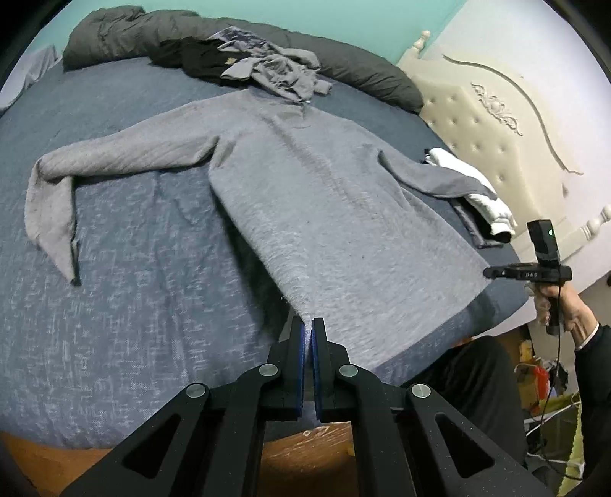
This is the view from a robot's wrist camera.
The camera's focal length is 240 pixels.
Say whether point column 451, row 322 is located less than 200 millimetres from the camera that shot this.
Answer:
no
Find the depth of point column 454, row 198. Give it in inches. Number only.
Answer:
24.0
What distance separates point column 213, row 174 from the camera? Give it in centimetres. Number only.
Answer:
29.4
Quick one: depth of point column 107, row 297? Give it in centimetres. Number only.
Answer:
18.1
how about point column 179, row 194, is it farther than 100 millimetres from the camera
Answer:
yes
